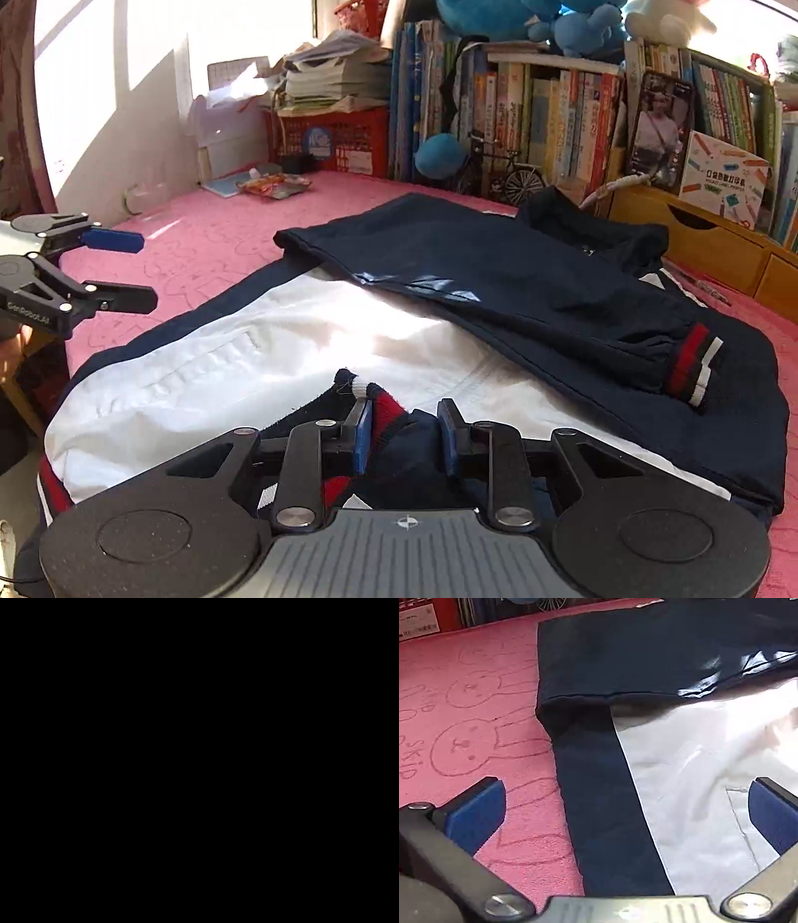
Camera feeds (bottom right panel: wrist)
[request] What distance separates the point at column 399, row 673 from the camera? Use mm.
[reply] 467
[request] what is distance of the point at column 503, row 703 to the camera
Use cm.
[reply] 38
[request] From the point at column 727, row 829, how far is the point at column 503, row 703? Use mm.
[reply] 244
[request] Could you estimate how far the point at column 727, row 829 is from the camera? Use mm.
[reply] 215
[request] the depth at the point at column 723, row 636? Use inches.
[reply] 15
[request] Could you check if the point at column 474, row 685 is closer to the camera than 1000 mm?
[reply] yes
